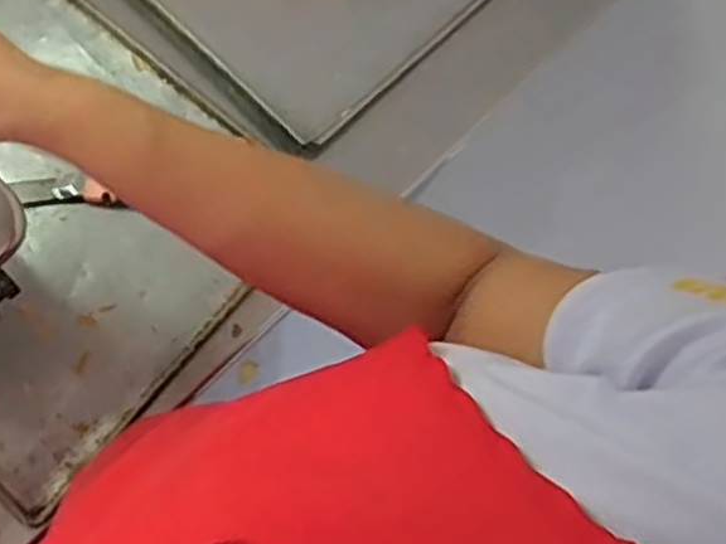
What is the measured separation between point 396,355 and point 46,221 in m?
0.400

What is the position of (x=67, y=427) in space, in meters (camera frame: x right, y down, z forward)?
(-0.203, 0.107, 0.577)

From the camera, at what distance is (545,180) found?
108.3 centimetres

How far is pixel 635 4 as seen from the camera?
875 millimetres

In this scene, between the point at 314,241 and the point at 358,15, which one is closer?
the point at 314,241

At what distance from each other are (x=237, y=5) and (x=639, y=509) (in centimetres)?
56.3

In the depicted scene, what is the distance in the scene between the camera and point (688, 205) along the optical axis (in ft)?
3.389

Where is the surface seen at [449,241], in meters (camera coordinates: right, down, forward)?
(0.035, -0.015, 0.411)

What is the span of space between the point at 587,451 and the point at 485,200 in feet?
2.891

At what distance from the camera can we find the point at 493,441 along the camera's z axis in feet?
0.872

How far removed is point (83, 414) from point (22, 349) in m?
0.064

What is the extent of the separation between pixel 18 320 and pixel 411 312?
318 millimetres

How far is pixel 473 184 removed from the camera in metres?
1.110

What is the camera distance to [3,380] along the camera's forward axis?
22.52 inches

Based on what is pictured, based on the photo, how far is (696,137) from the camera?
38.16 inches

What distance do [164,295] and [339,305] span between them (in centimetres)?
24.1

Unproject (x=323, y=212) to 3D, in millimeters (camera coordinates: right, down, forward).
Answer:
(-20, -27, 390)

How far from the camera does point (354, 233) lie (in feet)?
1.296

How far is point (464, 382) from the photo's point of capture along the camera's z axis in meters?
0.291
